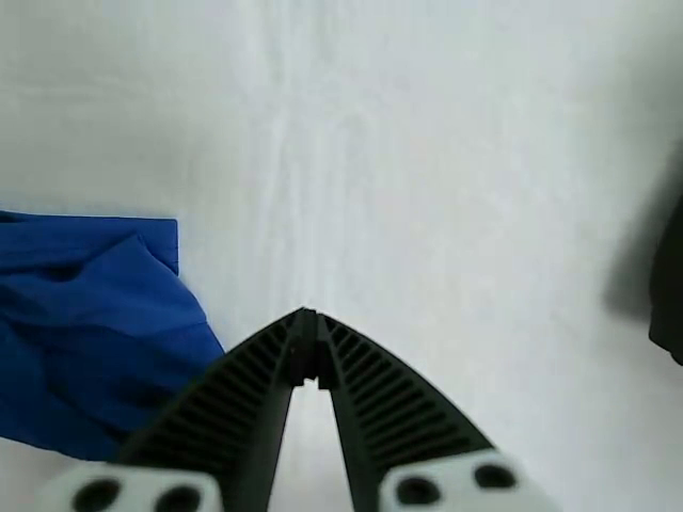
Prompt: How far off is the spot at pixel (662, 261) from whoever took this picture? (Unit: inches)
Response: I'd estimate 7.4 in.

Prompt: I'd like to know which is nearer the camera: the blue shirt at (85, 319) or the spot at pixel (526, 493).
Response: Pretty sure it's the spot at pixel (526, 493).

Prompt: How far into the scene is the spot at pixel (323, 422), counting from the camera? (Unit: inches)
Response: The spot at pixel (323, 422) sits about 8.5 in away.

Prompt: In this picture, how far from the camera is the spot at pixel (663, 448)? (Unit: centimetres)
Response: Roughly 20.7 cm.

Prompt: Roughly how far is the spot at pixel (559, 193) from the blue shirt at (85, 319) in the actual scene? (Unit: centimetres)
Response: About 19.1 cm.

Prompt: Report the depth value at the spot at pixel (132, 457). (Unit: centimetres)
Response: It's roughly 8.0 cm from the lens.

